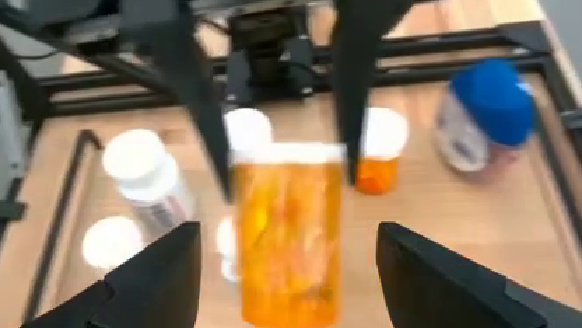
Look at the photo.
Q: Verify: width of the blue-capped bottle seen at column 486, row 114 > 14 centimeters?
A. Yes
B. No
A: B
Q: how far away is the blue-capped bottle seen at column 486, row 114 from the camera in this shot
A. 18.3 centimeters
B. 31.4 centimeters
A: B
